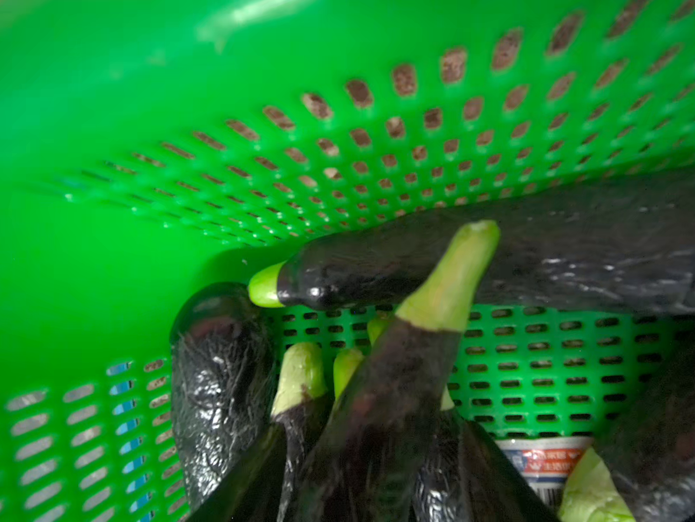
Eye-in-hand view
Measured from the camera, point (574, 225) is 0.072 m away.
The distance between the lens and point (431, 407) is 0.062 m.
Of the two, point (93, 313) and point (163, 406), the one nearest the camera is point (93, 313).
